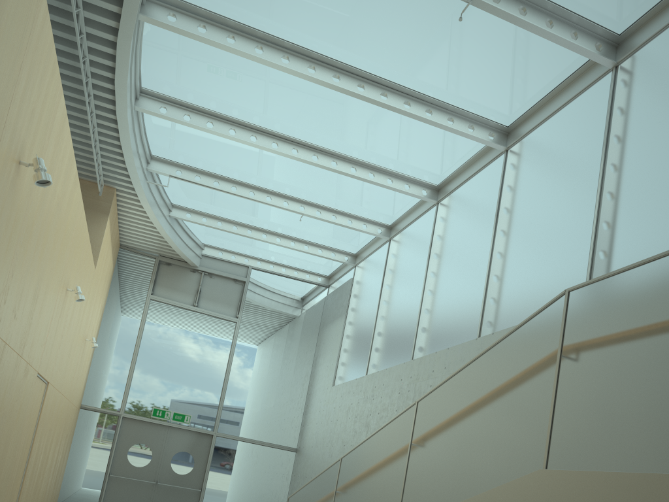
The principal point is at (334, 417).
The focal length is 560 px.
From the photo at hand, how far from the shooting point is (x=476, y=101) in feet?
21.6

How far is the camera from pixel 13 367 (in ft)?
16.2

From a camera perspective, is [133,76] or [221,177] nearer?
[133,76]

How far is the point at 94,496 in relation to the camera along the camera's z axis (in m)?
11.4

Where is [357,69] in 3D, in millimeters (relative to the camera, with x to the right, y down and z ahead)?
(255, -3929, 6277)

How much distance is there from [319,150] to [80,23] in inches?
135

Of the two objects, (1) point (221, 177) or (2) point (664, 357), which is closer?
(2) point (664, 357)

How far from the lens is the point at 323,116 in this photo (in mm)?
7224

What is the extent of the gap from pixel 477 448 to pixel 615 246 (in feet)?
9.05

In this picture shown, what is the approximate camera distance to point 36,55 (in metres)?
3.64

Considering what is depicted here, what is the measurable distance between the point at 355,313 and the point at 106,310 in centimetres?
525

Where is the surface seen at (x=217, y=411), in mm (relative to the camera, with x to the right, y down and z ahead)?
(-2611, -128, 12359)

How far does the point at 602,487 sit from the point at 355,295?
9.42 meters

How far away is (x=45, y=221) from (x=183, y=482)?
7.86 metres

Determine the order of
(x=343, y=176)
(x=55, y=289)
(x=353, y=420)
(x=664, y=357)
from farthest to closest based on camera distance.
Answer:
1. (x=353, y=420)
2. (x=343, y=176)
3. (x=55, y=289)
4. (x=664, y=357)

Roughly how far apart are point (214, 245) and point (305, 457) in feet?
16.9

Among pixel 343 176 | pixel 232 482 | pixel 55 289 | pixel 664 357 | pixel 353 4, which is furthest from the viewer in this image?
pixel 232 482

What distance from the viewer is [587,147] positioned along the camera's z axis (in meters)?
5.62

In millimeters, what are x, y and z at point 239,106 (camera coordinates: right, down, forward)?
(-1241, -4059, 7247)

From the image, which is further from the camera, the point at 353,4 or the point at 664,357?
the point at 353,4

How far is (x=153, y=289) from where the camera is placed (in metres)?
12.1

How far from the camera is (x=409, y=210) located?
9483 mm

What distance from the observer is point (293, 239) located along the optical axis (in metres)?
11.4
